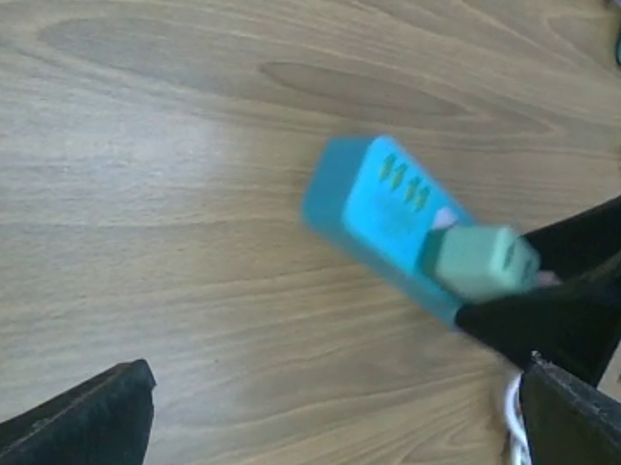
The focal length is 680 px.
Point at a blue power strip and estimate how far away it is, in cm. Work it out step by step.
Location: (376, 204)
Endpoints: (367, 265), (429, 176)
Size in the image = √((429 - 367)² + (265 - 176)²) = 108 px
Real size ≈ 5.3 cm
Depth = focal length × real size / size in the image = 680 × 5.3 / 108 = 33.4 cm
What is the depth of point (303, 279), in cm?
33.2
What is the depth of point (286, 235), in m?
0.32
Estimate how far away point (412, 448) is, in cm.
41.5
